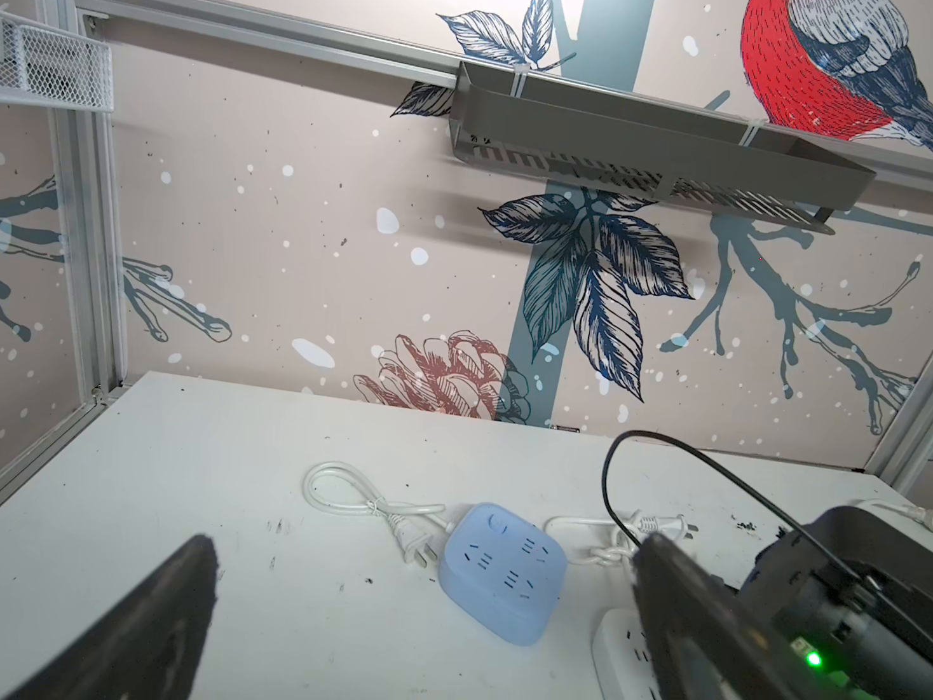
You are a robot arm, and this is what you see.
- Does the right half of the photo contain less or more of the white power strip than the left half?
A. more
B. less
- A.
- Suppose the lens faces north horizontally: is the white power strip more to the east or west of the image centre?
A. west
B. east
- B.
